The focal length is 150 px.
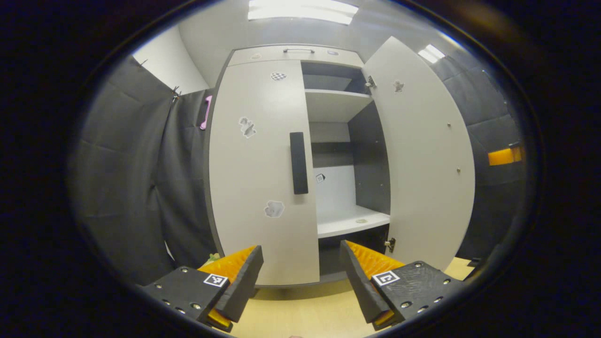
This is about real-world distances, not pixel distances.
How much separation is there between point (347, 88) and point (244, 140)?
1.759 feet

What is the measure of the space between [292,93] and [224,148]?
0.256 m

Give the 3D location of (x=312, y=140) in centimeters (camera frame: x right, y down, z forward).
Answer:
(5.4, -16.0, 64.2)

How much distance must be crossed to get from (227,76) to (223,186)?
410 mm

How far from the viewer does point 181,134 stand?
82.1 cm

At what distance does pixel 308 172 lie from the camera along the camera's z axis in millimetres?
359

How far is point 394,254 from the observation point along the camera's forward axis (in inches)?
13.32

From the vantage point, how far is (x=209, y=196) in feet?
1.109

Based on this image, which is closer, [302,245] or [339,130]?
[302,245]

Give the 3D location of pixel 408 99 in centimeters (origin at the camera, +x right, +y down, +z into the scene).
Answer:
(27.1, -20.5, 25.9)

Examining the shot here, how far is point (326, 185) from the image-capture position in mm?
646

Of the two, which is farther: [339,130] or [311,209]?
[339,130]

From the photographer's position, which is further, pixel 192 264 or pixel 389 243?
pixel 192 264

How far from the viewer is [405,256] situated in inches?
11.30

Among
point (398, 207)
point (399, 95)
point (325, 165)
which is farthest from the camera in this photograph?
point (325, 165)

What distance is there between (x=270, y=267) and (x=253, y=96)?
55.4 centimetres

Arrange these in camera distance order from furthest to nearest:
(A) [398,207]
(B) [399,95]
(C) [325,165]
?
(C) [325,165]
(A) [398,207]
(B) [399,95]

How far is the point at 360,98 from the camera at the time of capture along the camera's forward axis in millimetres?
417

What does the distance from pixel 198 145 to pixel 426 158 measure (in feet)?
3.886

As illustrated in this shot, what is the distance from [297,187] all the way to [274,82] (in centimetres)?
35.8

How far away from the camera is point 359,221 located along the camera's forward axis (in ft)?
1.332

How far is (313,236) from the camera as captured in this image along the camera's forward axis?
1.155ft

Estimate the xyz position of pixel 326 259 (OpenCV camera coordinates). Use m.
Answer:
(0.100, 0.367, 0.463)
